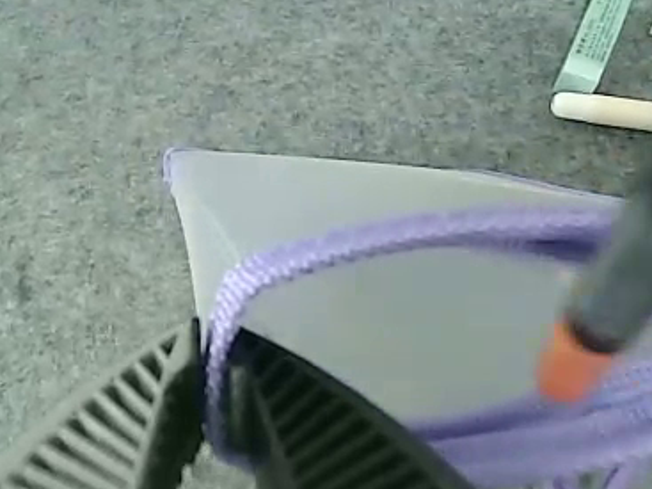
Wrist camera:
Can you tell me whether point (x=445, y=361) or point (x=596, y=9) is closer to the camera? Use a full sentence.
Comparing how far point (x=445, y=361) and point (x=596, y=9) are from the camera, the nearer is point (x=445, y=361).
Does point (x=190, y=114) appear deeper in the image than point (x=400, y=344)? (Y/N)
Y
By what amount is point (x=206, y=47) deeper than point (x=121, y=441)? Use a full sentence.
The offset in depth of point (x=206, y=47) relative to point (x=121, y=441) is 26.5 centimeters.
